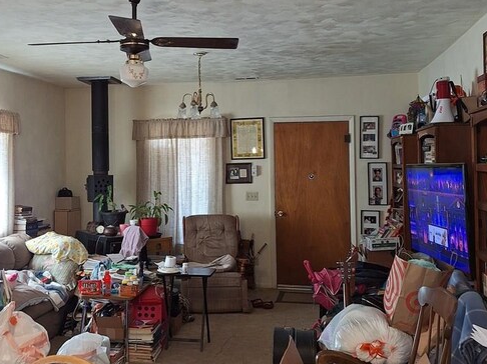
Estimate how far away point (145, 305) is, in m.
4.293
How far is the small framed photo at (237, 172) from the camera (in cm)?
661.3
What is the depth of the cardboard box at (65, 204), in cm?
677.0
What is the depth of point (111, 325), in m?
4.164
